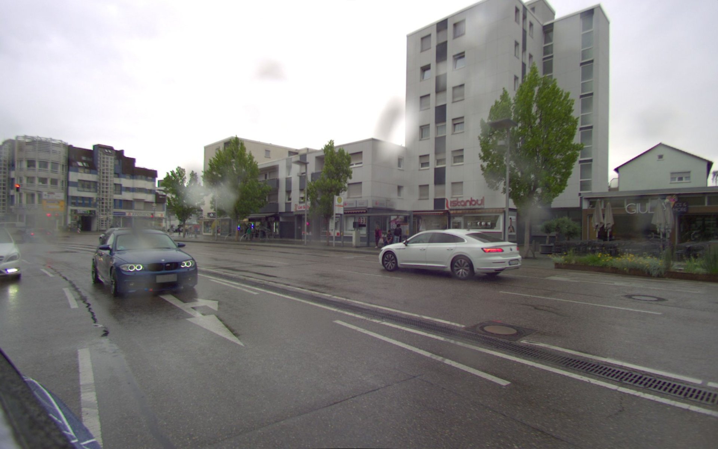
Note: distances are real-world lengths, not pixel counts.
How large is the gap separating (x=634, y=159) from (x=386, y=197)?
128ft

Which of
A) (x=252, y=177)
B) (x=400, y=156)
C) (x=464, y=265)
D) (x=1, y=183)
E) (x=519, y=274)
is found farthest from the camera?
(x=1, y=183)

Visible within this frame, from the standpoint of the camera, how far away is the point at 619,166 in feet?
169

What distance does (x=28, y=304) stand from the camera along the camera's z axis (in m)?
7.26

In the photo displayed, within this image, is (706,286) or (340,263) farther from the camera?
(340,263)

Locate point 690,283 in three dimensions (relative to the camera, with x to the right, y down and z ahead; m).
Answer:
(9.07, 1.57, 10.05)

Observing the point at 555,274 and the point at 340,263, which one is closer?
the point at 555,274

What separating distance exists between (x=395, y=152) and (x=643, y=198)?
19310 mm

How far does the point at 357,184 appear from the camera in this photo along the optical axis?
34530mm

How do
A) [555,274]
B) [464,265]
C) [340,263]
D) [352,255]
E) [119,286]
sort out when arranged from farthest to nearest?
1. [352,255]
2. [340,263]
3. [555,274]
4. [464,265]
5. [119,286]

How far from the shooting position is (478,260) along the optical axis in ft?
33.5

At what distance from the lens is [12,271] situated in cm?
1087

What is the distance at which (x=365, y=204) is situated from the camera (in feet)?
109

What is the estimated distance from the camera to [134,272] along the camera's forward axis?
830 centimetres

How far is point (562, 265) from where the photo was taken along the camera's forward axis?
13.2 meters

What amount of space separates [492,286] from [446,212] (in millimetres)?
23878

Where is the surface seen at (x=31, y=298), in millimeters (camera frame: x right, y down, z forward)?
(-6875, 1556, 7960)

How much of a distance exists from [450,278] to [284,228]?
3460 centimetres

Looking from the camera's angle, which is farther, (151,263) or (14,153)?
(14,153)

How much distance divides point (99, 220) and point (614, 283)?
87965mm

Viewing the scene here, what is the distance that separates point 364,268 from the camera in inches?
551

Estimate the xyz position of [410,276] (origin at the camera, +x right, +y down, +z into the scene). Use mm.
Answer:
(1794, 1629, 11730)

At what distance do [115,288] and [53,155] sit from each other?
84.0 metres
